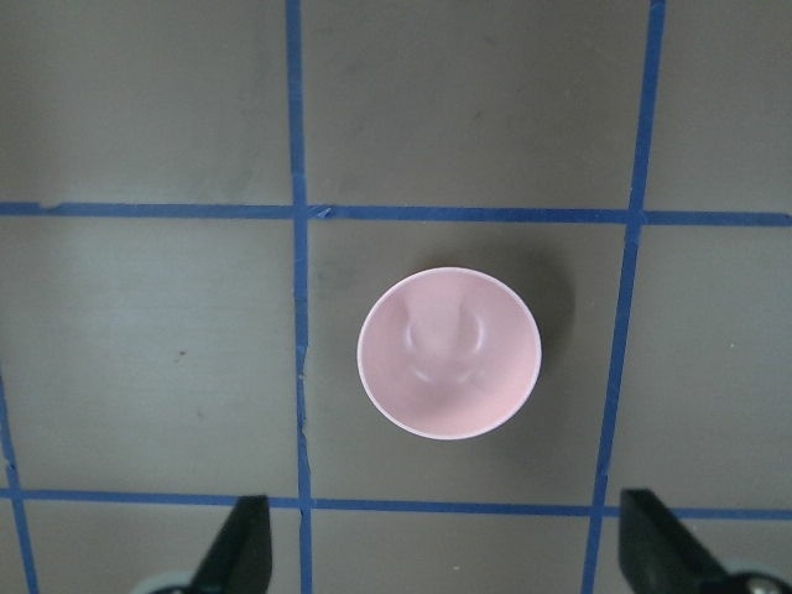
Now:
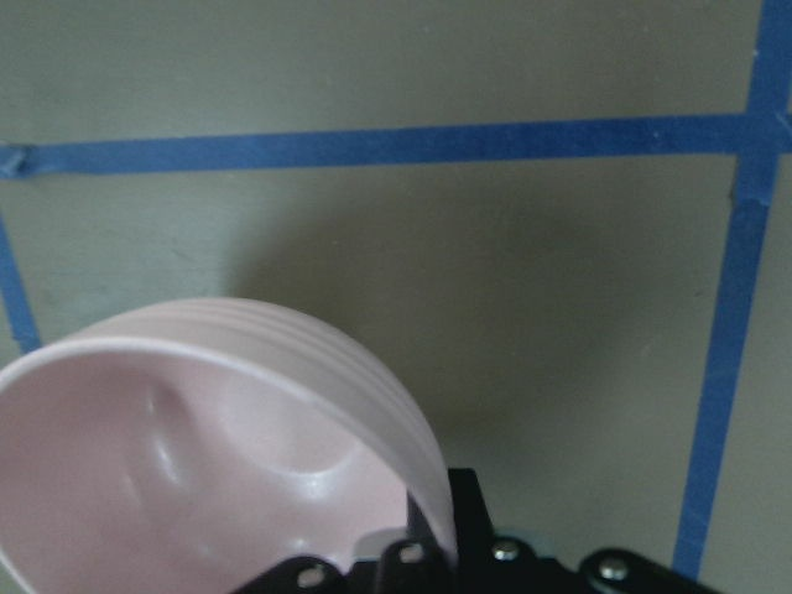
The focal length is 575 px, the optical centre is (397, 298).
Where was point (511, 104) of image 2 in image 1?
[543, 201]
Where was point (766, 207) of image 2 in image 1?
[637, 245]
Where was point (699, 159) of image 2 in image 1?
[612, 225]
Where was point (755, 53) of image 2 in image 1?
[631, 189]
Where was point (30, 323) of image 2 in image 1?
[305, 289]
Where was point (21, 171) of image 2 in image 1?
[327, 216]
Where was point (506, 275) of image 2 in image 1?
[537, 269]
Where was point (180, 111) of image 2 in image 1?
[407, 195]
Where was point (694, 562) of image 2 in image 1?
[615, 411]
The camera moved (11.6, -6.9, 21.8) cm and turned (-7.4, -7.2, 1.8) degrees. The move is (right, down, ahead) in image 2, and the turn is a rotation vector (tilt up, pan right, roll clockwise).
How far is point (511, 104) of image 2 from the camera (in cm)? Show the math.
In image 1: (543, 201)
Lens distortion: small
With the camera's turn undone = (543, 201) rotated by (7.4, 7.2, -1.8) degrees = (625, 110)
Shift in x = 625 - 511 = 114 px
Pixels from centre = 625 - 397 = 228 px
Depth = (focal length * move right - pixels from centre * move ahead) / shift = (575 * 11.6 - 228 * 21.8) / 114 = (6670 - 4970.4) / 114 = 1699.6 / 114 = 14.9 cm
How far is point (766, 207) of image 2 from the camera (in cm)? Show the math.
In image 1: (637, 245)
Lens distortion: small
With the camera's turn undone = (637, 245) rotated by (7.4, 7.2, -1.8) degrees = (731, 153)
Shift in y = 153 - 207 = -54 px
Pixels from centre = 153 - 298 = -145 px
Depth = (focal length * move down - pixels from centre * move ahead) / shift = (575 * (-6.9) - (-145) * 21.8) / (-54) = (-3967.5 - (-3161)) / (-54) = -806.5 / (-54) = 14.9 cm
